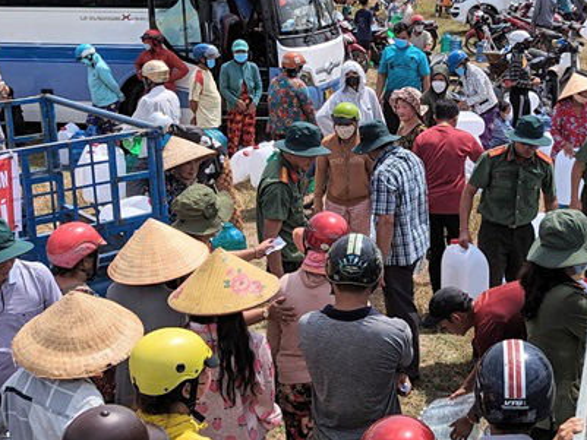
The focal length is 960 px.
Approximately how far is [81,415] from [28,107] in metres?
11.9

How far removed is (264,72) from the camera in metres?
12.6

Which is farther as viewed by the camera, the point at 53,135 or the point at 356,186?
the point at 53,135

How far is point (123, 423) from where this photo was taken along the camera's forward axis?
2.65 m

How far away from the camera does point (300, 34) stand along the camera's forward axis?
41.9 feet

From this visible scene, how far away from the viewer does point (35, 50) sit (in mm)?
13664

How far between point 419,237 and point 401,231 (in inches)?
7.6

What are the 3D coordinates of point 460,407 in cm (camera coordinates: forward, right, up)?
(445, 78, -88)

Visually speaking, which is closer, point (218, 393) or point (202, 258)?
point (218, 393)

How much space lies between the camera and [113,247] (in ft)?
21.2

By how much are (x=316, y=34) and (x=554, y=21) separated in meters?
6.88

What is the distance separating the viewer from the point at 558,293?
12.6ft

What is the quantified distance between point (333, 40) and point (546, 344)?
33.4 feet

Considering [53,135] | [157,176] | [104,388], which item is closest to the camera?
[104,388]

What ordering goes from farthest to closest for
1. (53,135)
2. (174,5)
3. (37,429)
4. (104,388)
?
(174,5), (53,135), (104,388), (37,429)

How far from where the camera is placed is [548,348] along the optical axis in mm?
3846

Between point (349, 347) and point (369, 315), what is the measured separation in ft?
0.52

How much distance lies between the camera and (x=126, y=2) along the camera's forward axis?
13.1 m

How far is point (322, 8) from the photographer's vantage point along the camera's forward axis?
531 inches

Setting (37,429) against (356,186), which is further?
(356,186)

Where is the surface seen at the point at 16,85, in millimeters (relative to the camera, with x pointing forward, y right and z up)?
(13830, -3738, 1860)

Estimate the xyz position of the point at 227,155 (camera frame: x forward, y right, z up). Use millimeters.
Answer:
(10561, -690, 701)

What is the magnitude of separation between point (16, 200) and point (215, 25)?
22.0 ft
